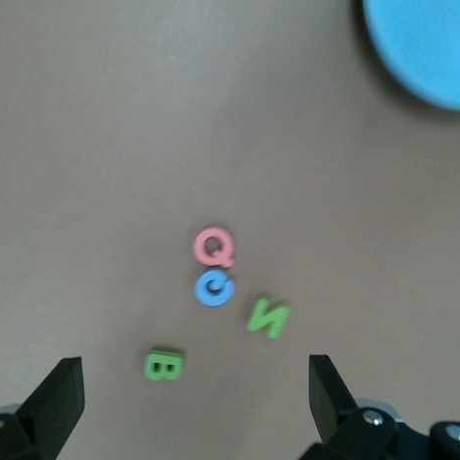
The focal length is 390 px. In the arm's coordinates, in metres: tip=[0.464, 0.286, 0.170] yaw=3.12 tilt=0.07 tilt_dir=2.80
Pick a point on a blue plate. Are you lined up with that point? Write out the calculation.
Blue plate: at (458, 43)
Where the gripper would land: (193, 264)
Error right in the picture: about 0.231 m
Error up in the picture: about 0.190 m
Picture right, in the arm's axes = (cos(yaw), sin(yaw)) = (cos(3.12), sin(3.12)) = (-1.000, 0.022)
Picture up, in the arm's axes = (-sin(yaw), cos(yaw)) = (-0.022, -1.000)
Move = error right * picture right + error up * picture up = 0.231 * (-1.000, 0.022) + 0.190 * (-0.022, -1.000) = (-0.235, -0.185) m
Goal = tip + move = (0.464, 0.286) + (-0.235, -0.185) = (0.229, 0.101) m
Length of the move = sqrt((-0.235)^2 + (-0.185)^2) = 0.299 m
Lined up (within 0.02 m)? 0.299 >= 0.02, so no
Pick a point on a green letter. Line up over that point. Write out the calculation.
Green letter: at (262, 316)
Where the gripper would land: (193, 264)
Error right in the picture: about 0.060 m
Error up in the picture: about -0.047 m
Picture right, in the arm's axes = (cos(yaw), sin(yaw)) = (cos(3.12), sin(3.12)) = (-1.000, 0.022)
Picture up, in the arm's axes = (-sin(yaw), cos(yaw)) = (-0.022, -1.000)
Move = error right * picture right + error up * picture up = 0.060 * (-1.000, 0.022) + (-0.047) * (-0.022, -1.000) = (-0.059, 0.048) m
Goal = tip + move = (0.464, 0.286) + (-0.059, 0.048) = (0.405, 0.334) m
Length of the move = sqrt((-0.059)^2 + 0.048^2) = 0.076 m
Lined up already (within 0.02 m)? 0.076 >= 0.02, so no
